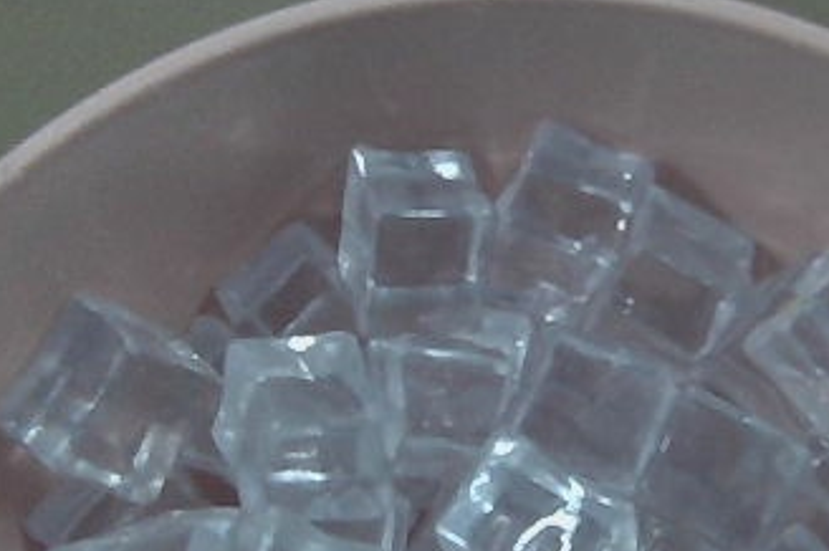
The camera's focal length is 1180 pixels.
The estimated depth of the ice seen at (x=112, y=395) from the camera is 17.5 cm.
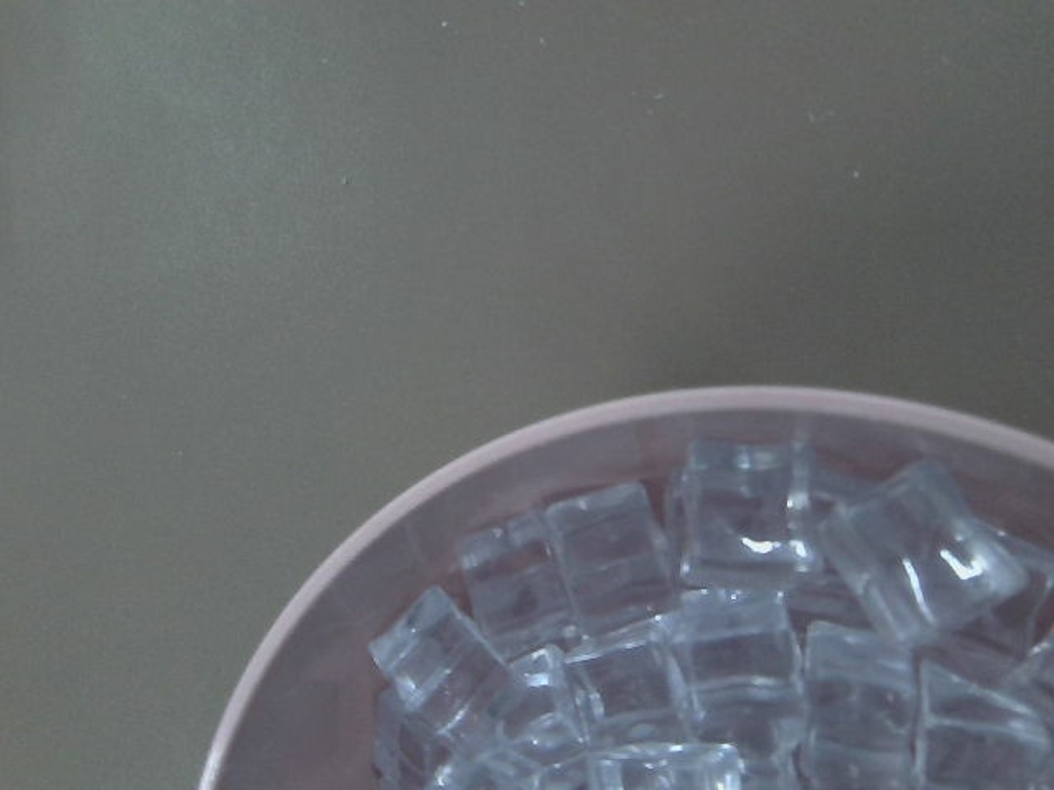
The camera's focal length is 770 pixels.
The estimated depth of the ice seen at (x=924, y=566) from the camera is 12.4 cm.
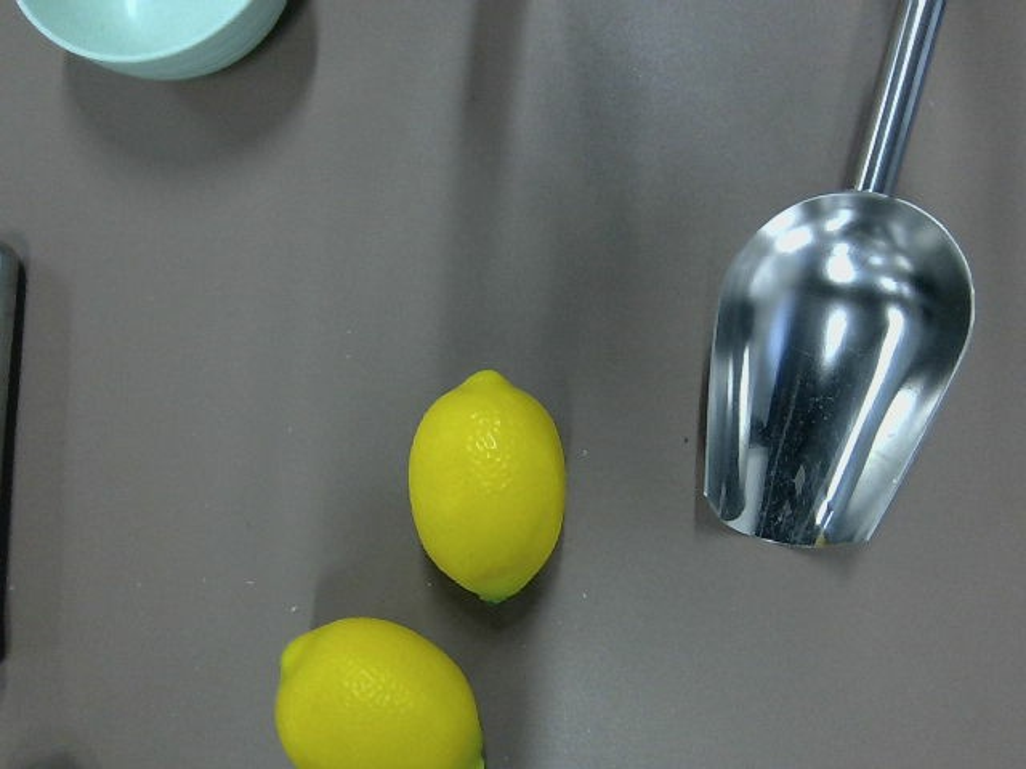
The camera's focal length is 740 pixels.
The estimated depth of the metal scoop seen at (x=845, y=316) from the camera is 30.6 cm.
